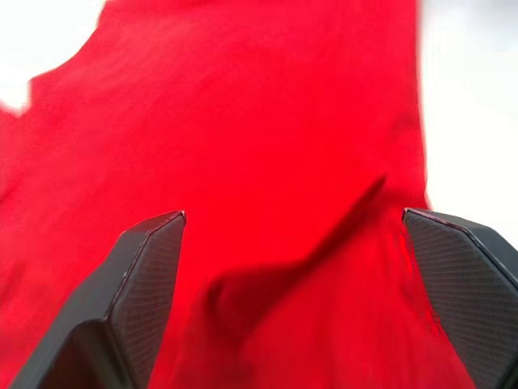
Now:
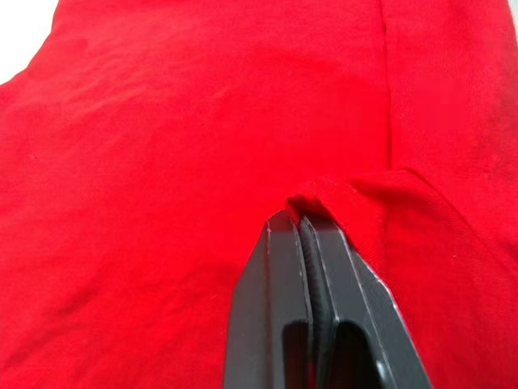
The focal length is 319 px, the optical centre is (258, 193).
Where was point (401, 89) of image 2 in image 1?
[328, 79]
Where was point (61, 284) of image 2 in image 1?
[89, 195]
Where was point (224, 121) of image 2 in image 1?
[206, 101]
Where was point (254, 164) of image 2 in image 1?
[220, 127]
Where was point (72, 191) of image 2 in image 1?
[101, 143]
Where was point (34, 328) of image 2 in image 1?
[71, 218]
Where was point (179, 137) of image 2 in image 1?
[174, 110]
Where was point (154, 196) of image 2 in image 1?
[153, 146]
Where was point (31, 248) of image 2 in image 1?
[72, 176]
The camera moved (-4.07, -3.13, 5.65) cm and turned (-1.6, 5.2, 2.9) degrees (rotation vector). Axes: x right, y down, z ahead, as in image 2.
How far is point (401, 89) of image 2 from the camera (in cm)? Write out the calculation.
Match in image 1: (328, 79)
Lens distortion: small
Corrected for the turn = (328, 79) rotated by (1.6, -5.2, -2.9) degrees = (293, 68)
Disparity in x = 293 - 401 = -108 px
Pixels from centre = 293 - 258 = 35 px
Depth = (focal length * move right - pixels from centre * move ahead) / disparity = (319 * (-4.07) - 35 * 5.65) / (-108) = (-1298.33 - 197.75) / (-108) = -1496.08 / (-108) = 13.9 cm
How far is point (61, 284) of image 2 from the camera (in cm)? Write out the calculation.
Match in image 1: (89, 195)
Lens distortion: small
Corrected for the turn = (89, 195) rotated by (1.6, -5.2, -2.9) degrees = (50, 196)
Disparity in y = 196 - 284 = -88 px
Pixels from centre = 196 - 193 = 3 px
Depth = (focal length * move down - pixels from centre * move ahead) / disparity = (319 * (-3.13) - 3 * 5.65) / (-88) = (-998.47 - 16.95) / (-88) = -1015.42 / (-88) = 11.5 cm
